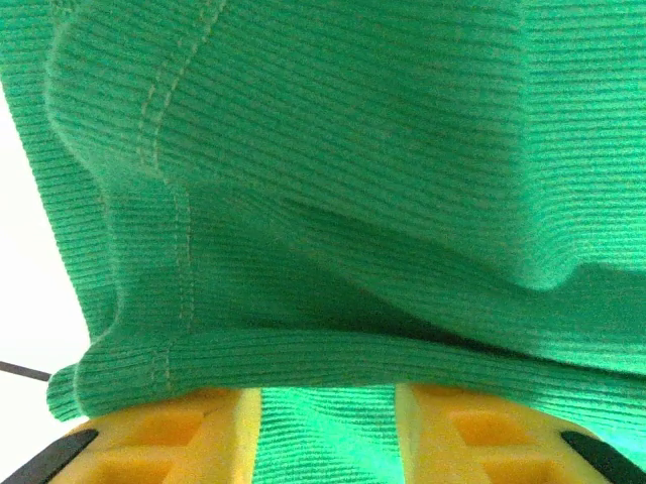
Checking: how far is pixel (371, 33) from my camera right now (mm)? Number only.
63
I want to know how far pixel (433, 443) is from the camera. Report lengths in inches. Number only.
2.6
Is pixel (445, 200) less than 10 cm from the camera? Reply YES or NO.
YES
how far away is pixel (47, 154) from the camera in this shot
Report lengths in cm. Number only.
7.3
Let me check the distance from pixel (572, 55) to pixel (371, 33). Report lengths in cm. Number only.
3.3
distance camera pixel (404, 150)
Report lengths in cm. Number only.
6.6
